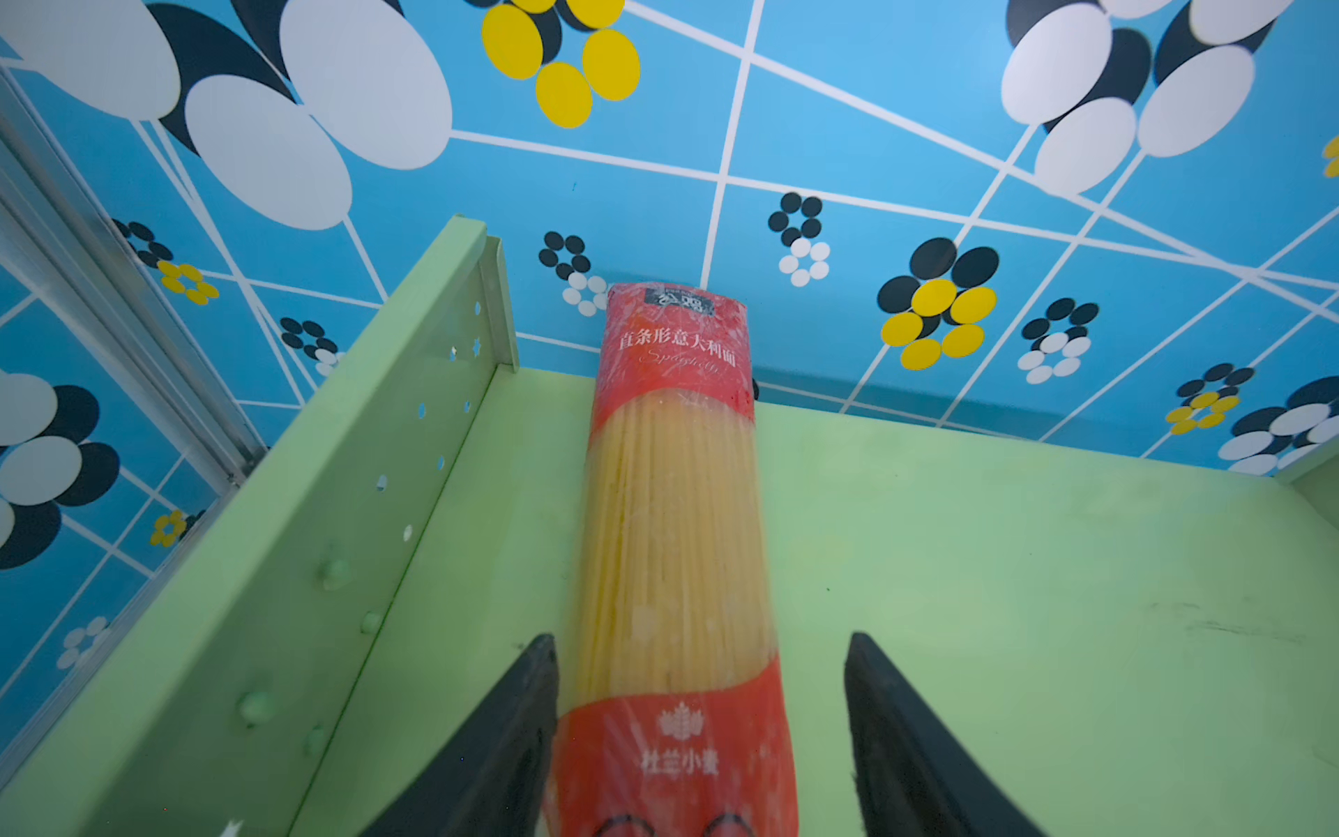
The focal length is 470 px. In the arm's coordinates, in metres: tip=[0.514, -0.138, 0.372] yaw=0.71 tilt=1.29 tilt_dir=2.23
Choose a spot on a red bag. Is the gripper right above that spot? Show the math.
Red bag: at (674, 508)
Where the gripper would land: (665, 720)
Gap right in the image ≈ 0.002 m
Gap up in the image ≈ 0.064 m
Image right, in the arm's axes = (cos(yaw), sin(yaw)) = (cos(0.71), sin(0.71)) = (0.758, 0.652)
Image up, in the arm's axes = (-sin(yaw), cos(yaw)) = (-0.652, 0.758)
Move = gap right · image right + gap up · image up = 0.002 · (0.758, 0.652) + 0.064 · (-0.652, 0.758) = (-0.040, 0.050) m
New position = tip + move = (0.514, -0.138) + (-0.040, 0.050) = (0.474, -0.088) m
Length of the move = √((-0.040)² + 0.050²) = 0.064 m
Lined up (within 0.02 m)? 0.064 ≥ 0.02, so no
